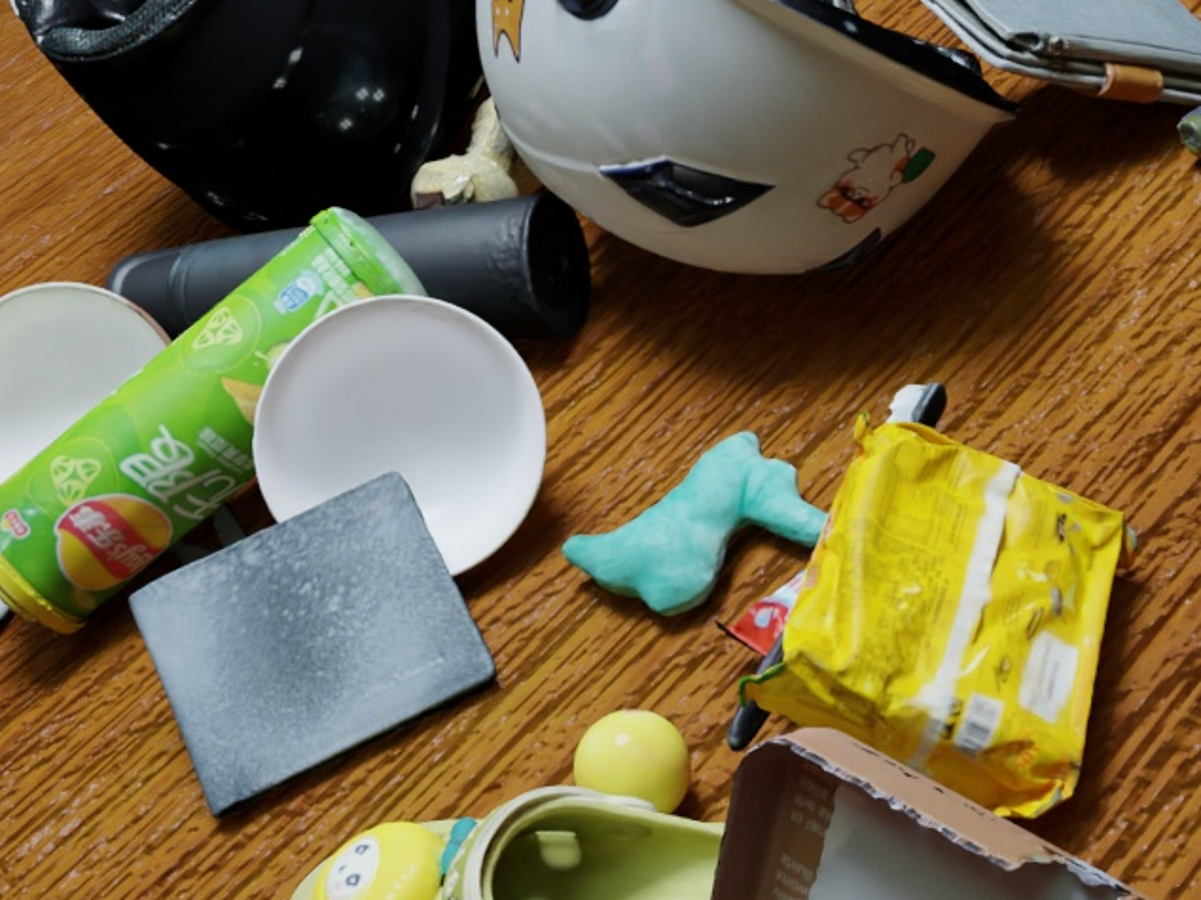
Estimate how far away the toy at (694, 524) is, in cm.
68.1
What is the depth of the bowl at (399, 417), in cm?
73.4
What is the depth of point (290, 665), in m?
0.668
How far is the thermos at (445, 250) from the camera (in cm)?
86.0
